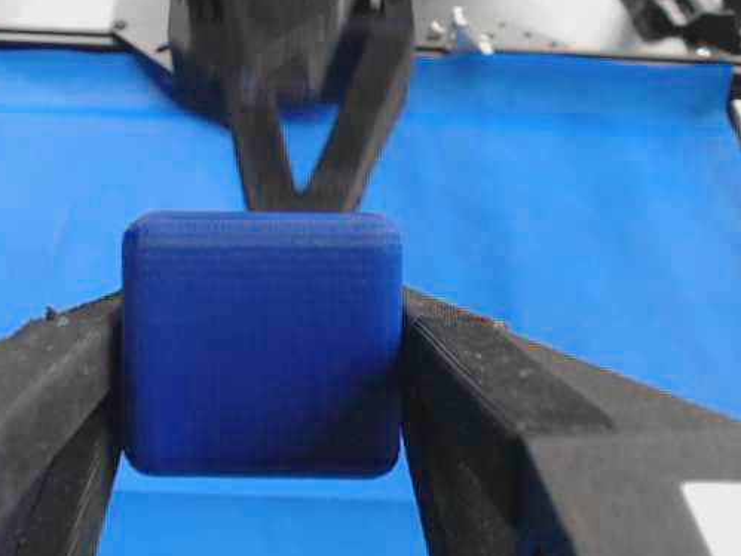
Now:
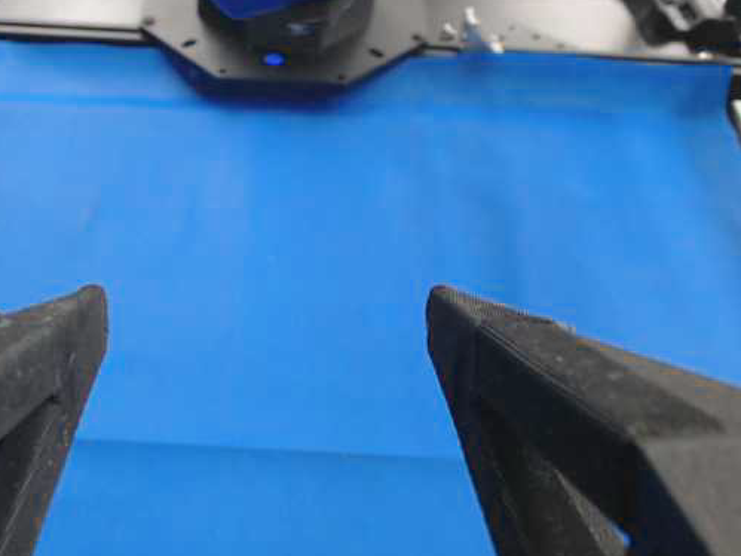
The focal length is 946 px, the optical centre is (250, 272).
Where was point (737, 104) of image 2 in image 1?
[736, 105]
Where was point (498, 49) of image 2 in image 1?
[487, 50]
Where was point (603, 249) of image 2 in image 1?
[601, 265]
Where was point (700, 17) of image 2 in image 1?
[698, 10]
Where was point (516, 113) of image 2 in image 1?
[507, 118]
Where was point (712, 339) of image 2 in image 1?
[716, 363]
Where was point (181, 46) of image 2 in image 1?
[154, 52]
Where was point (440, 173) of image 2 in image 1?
[429, 185]
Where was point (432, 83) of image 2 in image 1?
[420, 88]
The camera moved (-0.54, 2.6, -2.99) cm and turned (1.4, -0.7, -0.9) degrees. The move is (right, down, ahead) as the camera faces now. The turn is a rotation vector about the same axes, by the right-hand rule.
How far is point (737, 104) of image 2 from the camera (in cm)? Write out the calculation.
In image 1: (736, 105)
Lens distortion: small
Corrected for the turn = (736, 105) rotated by (-1.4, 0.7, 0.9) degrees = (751, 135)
Disparity in y = 135 − 104 = 31 px
Pixels from centre = 135 − 272 = -137 px
Depth = (focal length × move down − pixels from centre × move ahead) ÷ disparity = (946 × 2.6 − (-137) × (-2.99)) ÷ 31 = (2459.6 − 409.63) ÷ 31 = 2049.97 ÷ 31 = 66.1 cm
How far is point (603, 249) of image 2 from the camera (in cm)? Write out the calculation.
In image 1: (601, 265)
Lens distortion: small
Corrected for the turn = (601, 265) rotated by (-1.4, 0.7, 0.9) degrees = (614, 294)
Disparity in y = 294 − 249 = 45 px
Pixels from centre = 294 − 272 = 22 px
Depth = (focal length × move down − pixels from centre × move ahead) ÷ disparity = (946 × 2.6 − 22 × (-2.99)) ÷ 45 = (2459.6 − (-65.78)) ÷ 45 = 2525.38 ÷ 45 = 56.1 cm
